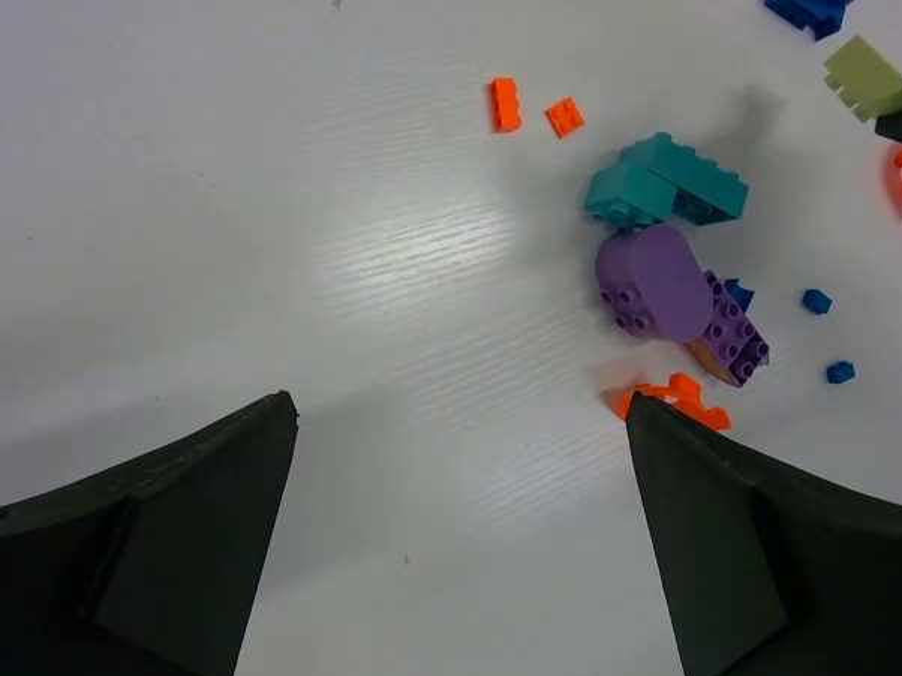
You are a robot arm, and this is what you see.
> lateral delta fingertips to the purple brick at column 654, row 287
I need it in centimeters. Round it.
9 centimeters right
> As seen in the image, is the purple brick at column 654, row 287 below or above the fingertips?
above
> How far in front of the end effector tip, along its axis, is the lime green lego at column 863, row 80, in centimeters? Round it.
approximately 20 centimeters
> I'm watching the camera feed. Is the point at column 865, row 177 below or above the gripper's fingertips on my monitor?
above
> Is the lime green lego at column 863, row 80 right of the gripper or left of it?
right
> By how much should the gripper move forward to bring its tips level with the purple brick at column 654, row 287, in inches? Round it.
approximately 5 inches
